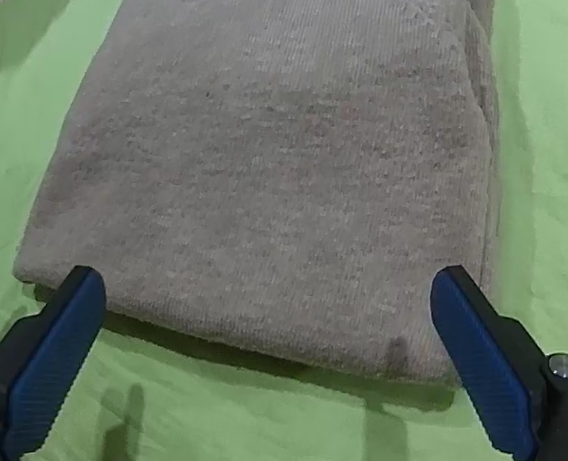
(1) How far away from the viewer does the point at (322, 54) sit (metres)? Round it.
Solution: 0.19 m.
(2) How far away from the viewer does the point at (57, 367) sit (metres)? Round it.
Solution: 0.09 m.
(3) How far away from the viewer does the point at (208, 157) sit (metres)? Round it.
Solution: 0.20 m.
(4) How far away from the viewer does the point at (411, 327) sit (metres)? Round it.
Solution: 0.16 m.
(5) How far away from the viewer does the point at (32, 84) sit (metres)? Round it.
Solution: 0.34 m.
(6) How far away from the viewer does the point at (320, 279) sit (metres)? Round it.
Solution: 0.18 m.
